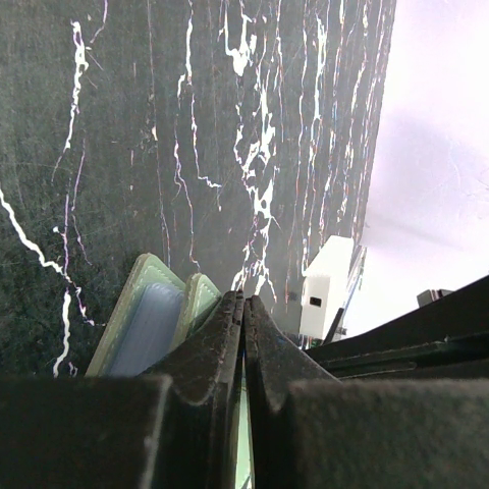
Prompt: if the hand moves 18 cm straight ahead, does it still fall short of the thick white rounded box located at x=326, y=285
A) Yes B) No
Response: B) No

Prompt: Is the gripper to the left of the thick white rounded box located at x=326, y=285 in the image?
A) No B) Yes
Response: B) Yes

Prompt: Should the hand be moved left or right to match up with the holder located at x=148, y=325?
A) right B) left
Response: B) left

